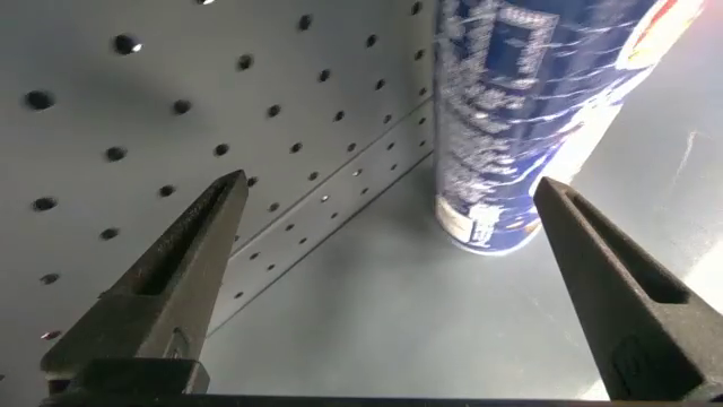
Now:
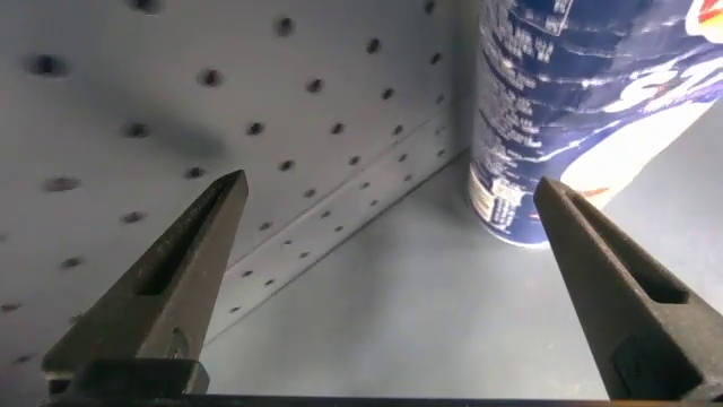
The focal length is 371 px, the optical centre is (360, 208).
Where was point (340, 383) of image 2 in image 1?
[310, 387]
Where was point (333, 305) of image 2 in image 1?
[301, 314]
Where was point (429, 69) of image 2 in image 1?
[375, 94]
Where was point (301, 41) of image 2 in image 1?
[260, 73]
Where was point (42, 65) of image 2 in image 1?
[33, 99]
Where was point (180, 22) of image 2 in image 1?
[155, 60]
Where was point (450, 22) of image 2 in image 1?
[389, 53]
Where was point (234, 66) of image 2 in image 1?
[202, 95]
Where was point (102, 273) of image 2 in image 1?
[78, 287]
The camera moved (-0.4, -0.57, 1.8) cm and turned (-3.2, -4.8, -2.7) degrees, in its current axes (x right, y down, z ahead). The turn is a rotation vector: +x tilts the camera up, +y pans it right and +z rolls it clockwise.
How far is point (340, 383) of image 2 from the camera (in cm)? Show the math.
Match in image 1: (310, 387)
Lens distortion: small
Corrected for the turn = (310, 387) rotated by (3.2, 4.8, 2.7) degrees = (335, 359)
Parallax in y = 359 - 383 = -24 px
Pixels from centre = 359 - 208 = 151 px
Depth = (focal length × move down - pixels from centre × move ahead) / parallax = (371 × (-0.57) - 151 × 1.8) / (-24) = (-211.47 - 271.8) / (-24) = -483.27 / (-24) = 20.1 cm
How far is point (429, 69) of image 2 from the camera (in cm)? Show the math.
Match in image 1: (375, 94)
Lens distortion: small
Corrected for the turn = (375, 94) rotated by (3.2, 4.8, 2.7) degrees = (413, 72)
Parallax in x = 413 - 429 = -16 px
Pixels from centre = 413 - 360 = 53 px
Depth = (focal length × move right - pixels from centre × move ahead) / parallax = (371 × (-0.4) - 53 × 1.8) / (-16) = (-148.4 - 95.4) / (-16) = -243.8 / (-16) = 15.2 cm
